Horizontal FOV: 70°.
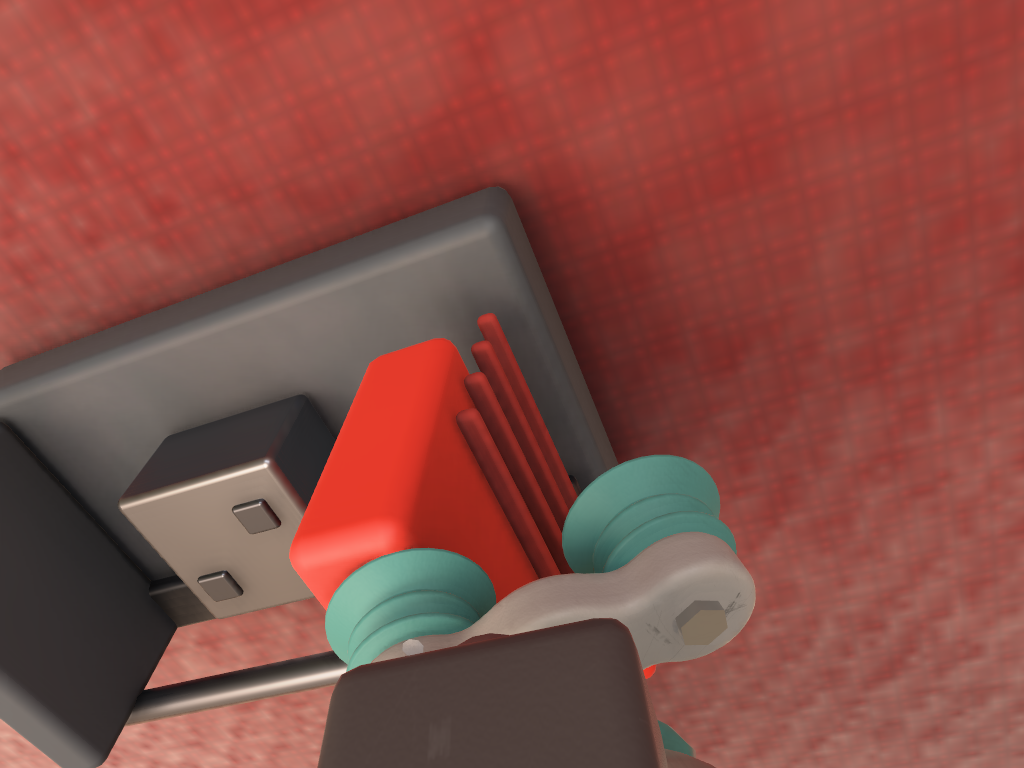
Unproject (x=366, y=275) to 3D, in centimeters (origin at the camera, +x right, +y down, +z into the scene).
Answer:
(-4.5, -3.3, 22.7)

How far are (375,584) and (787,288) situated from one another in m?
0.19

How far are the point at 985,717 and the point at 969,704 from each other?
0.01m

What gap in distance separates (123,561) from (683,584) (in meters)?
0.26

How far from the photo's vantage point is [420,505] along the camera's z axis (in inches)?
5.61

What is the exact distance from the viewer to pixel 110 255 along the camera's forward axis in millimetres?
268

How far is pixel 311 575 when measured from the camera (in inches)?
5.45

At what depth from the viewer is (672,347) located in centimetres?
27.3

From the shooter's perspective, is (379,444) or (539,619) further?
(379,444)

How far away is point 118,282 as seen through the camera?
274mm

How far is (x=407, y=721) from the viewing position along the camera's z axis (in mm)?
69

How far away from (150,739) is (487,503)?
1.274 ft

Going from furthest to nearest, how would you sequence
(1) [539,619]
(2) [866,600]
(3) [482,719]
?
(2) [866,600]
(1) [539,619]
(3) [482,719]

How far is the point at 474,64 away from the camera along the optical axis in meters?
0.22

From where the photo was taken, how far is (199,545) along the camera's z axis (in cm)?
24.2

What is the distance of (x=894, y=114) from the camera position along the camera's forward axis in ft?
0.73

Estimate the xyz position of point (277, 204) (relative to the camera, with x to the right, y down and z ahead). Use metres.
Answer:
(-0.080, -0.062, 0.253)

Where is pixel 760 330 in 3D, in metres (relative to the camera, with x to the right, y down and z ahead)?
(0.090, -0.019, 0.267)

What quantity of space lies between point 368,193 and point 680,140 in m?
0.10

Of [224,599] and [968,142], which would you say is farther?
[224,599]

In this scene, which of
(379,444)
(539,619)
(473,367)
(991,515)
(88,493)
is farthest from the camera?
(991,515)

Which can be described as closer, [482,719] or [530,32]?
[482,719]

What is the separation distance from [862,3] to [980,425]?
0.543 feet
